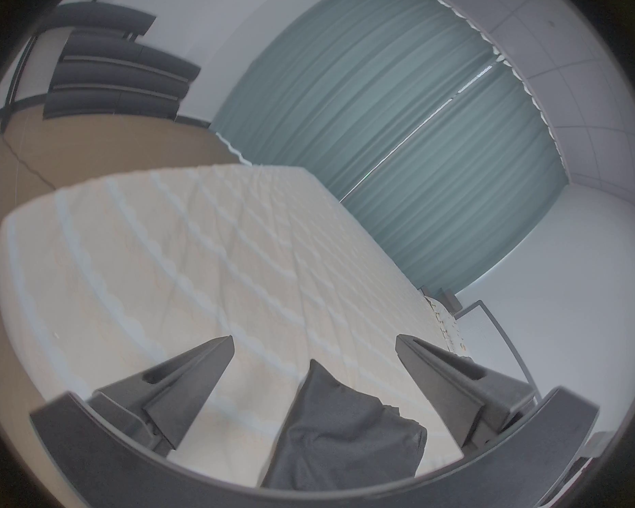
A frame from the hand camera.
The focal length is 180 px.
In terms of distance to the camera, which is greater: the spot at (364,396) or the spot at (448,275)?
the spot at (448,275)
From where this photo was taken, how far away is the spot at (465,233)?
1.46 m
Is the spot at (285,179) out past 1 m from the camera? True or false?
false
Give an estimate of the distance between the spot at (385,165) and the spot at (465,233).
1.06 m
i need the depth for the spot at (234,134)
1.51 m
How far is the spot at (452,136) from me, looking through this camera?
1.14 m
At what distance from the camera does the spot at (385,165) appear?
1.40 m
